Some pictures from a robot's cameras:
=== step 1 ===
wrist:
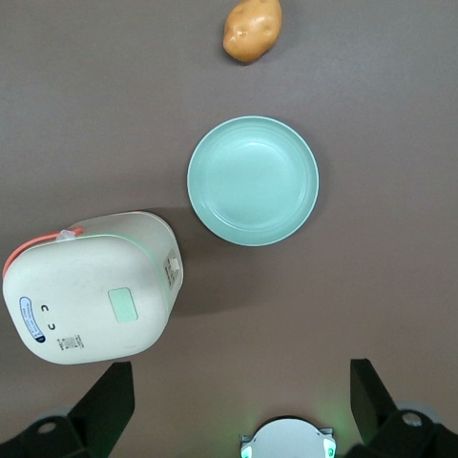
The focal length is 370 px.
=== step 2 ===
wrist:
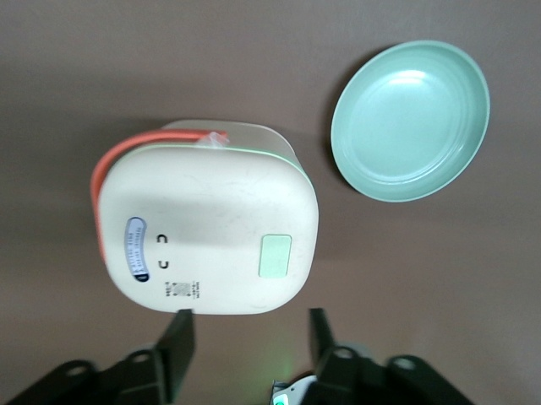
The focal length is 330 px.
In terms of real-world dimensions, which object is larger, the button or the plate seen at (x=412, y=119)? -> the plate
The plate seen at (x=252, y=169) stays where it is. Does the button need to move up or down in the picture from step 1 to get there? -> up
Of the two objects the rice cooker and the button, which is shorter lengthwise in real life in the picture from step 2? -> the button
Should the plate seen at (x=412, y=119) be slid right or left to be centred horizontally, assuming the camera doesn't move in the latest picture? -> left
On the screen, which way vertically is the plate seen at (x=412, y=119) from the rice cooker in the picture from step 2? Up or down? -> up
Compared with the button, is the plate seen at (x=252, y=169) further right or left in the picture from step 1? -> right
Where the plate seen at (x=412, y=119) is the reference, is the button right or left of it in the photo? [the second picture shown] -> left
